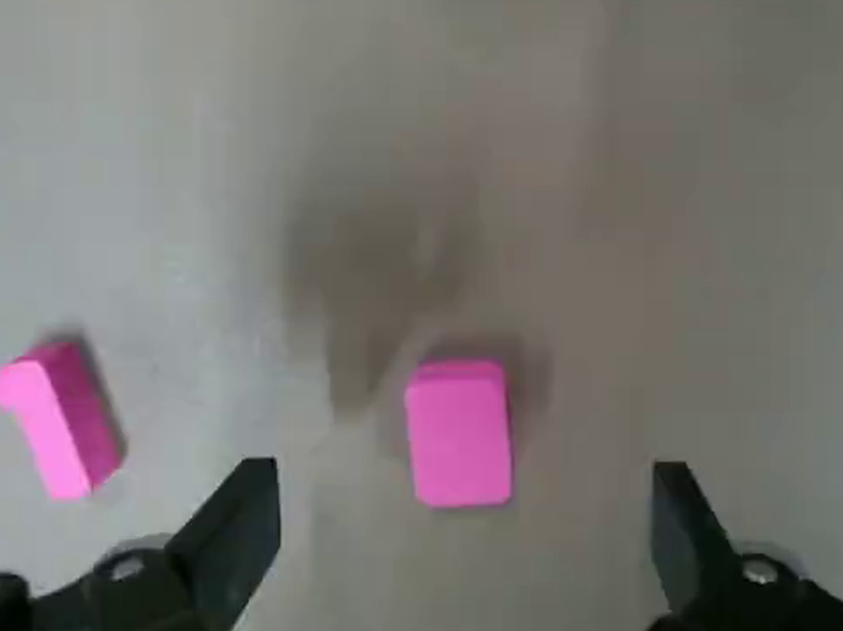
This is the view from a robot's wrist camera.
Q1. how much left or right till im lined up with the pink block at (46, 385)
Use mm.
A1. 102 left

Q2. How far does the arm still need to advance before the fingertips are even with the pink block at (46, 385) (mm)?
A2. 7

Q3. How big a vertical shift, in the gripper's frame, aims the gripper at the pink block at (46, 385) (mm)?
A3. 18 up

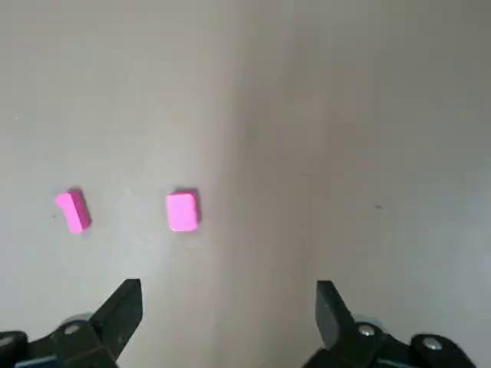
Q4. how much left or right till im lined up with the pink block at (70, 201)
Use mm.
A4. 150 left

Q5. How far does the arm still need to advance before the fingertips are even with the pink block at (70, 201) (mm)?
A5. 109

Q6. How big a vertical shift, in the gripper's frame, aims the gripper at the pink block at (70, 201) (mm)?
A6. 25 up

